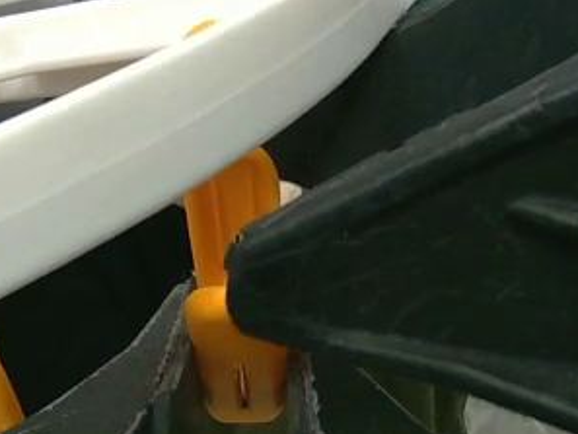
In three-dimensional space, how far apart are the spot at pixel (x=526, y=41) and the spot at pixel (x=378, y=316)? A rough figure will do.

Approximately 3 inches.

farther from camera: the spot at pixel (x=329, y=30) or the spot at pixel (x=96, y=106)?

The spot at pixel (x=329, y=30).

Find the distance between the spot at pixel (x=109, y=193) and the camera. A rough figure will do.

Approximately 3 inches.

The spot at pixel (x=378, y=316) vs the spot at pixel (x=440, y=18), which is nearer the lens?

The spot at pixel (x=378, y=316).

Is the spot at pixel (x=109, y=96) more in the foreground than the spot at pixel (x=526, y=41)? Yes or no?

Yes.

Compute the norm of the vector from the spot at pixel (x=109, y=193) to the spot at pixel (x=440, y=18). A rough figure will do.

Approximately 3 inches.

